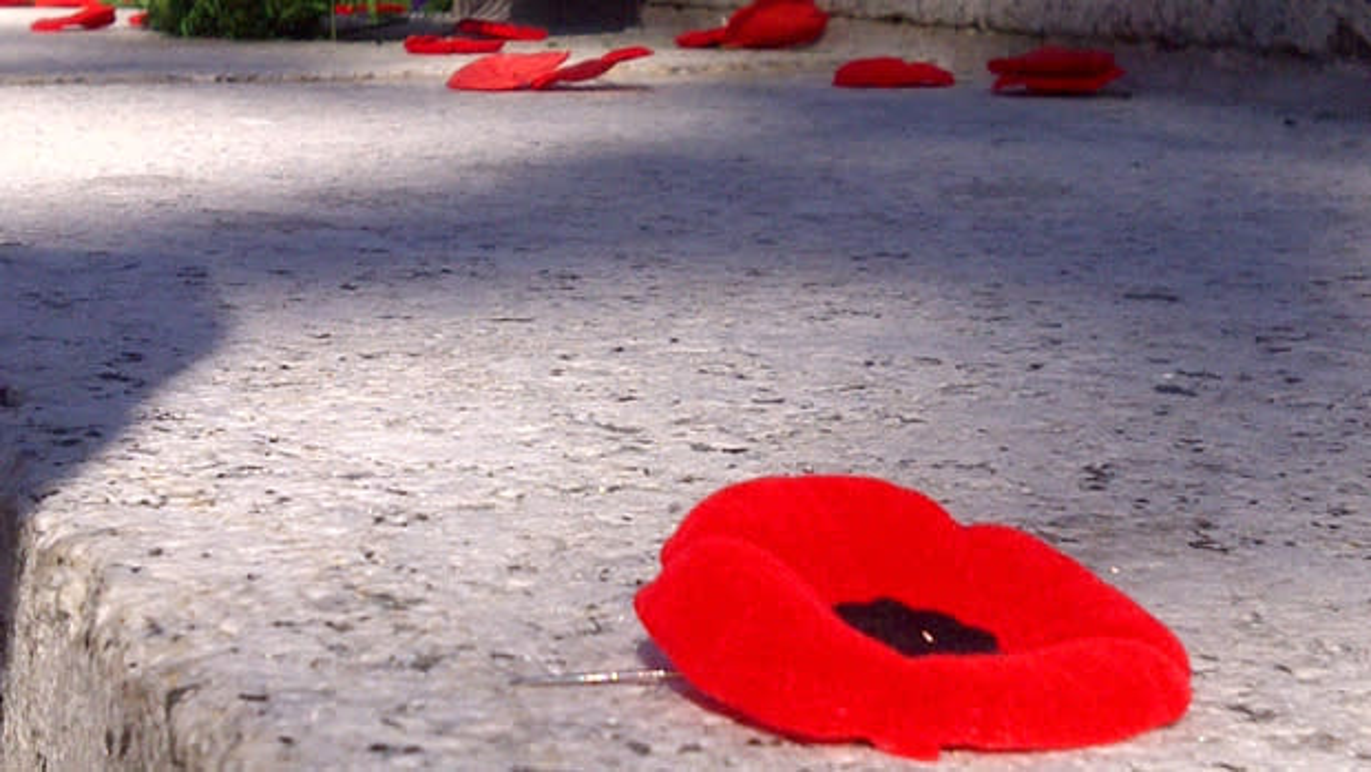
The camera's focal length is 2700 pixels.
Depth estimate for the metal pin seen at (598, 677), please. Answer in millimetres. No need to be exact. Tell me briefly.
About 207 millimeters.
What's the depth to the surface at (640, 527)? Answer in millimetres. No need to be exact. Tell me briefly.
243 millimeters or so.
depth of the black poppy center seen at (916, 629)
Answer in millimetres. No need to be exact. Answer in a sentence.
It's 217 millimeters away.
What's the camera depth reading for the poppy pin seen at (901, 622)? Answer in millimetres. No need to be exact. Tell me briefly.
Approximately 216 millimeters.
how far apart the metal pin seen at (598, 677) and the poppy pin seen at (901, 622)
Answer in millimetres. No need to be exact. Tell me briefly.
approx 26 millimeters
